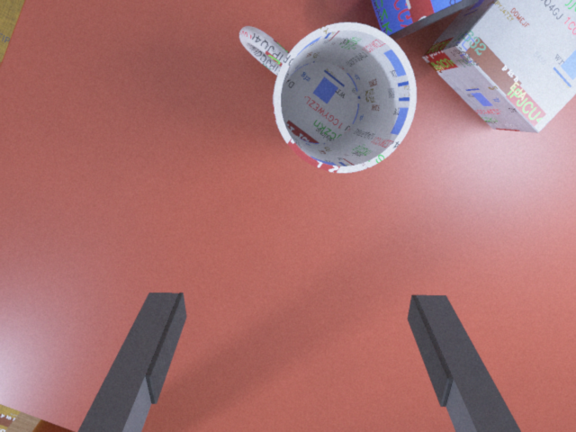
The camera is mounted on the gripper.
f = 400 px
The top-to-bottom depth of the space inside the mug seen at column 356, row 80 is 11.1 cm.
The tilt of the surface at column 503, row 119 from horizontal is 90°.
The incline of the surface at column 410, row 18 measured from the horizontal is 44°.
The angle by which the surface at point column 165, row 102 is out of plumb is 90°.
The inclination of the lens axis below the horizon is 74°.
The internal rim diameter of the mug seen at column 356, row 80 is 7.9 cm.
